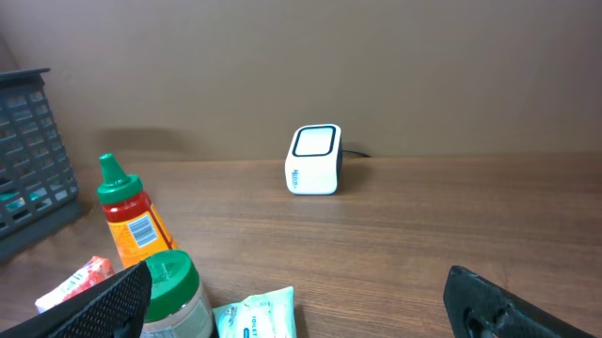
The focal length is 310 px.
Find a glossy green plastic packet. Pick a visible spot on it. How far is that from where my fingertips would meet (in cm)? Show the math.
Where the fingertips would meet: at (297, 279), depth: about 9.5 cm
Glossy green plastic packet: at (260, 317), depth: about 27.0 cm
Ahead = object depth - fingertip depth = 27.0 - 9.5 = 17.5 cm
Right of the fingertips: about -3.4 cm
Down from the fingertips: about 9.8 cm
Distance = sqrt(ahead^2 + right^2 + down^2) = sqrt(17.5^2 + (-3.4)^2 + 9.8^2) = 20.3 cm
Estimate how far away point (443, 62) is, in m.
0.515
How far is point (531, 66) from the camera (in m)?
0.479
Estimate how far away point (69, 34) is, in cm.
72.7
